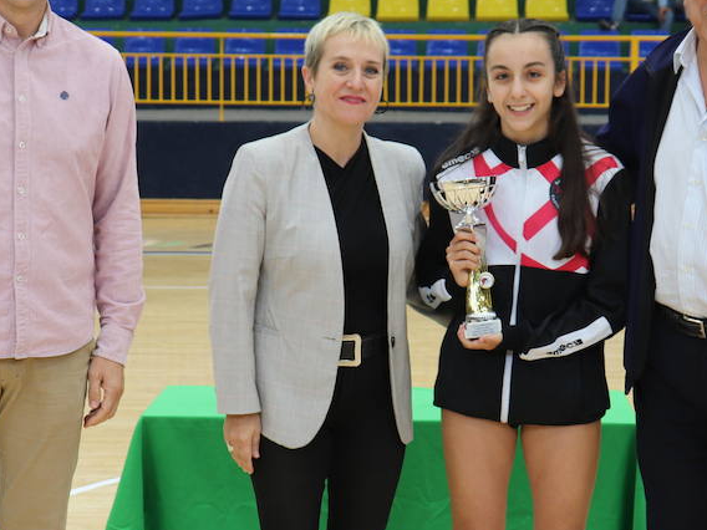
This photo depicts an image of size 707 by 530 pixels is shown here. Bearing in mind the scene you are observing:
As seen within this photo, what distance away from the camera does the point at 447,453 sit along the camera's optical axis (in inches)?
135

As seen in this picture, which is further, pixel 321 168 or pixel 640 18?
pixel 640 18

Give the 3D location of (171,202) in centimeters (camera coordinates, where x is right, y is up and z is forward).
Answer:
(-152, 52, 1396)

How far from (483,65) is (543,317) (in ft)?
1.71

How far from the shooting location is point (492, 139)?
3.41 metres

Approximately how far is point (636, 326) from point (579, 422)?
0.74ft

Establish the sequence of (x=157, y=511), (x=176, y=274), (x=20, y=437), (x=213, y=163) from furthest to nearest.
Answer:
1. (x=213, y=163)
2. (x=176, y=274)
3. (x=157, y=511)
4. (x=20, y=437)

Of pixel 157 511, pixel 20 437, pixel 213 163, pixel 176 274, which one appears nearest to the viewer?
pixel 20 437

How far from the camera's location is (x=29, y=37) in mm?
3221

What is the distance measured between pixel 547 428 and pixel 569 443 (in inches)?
2.1

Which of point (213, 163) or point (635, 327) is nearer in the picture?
point (635, 327)

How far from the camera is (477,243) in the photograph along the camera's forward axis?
10.8 ft

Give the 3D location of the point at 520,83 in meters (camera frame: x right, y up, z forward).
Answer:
(0.33, 0.36, 3.31)

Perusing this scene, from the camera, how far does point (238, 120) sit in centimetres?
1376

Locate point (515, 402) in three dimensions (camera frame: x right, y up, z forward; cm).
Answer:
(32, -27, 330)

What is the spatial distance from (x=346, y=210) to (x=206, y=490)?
102cm

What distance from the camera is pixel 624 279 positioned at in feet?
11.0

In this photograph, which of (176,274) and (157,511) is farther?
(176,274)

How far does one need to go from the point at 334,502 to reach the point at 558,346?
0.58 meters

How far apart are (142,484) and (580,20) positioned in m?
11.4

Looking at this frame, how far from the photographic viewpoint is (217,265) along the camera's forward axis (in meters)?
3.35

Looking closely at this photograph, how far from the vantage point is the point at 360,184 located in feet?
11.2

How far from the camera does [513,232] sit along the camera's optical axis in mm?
3344
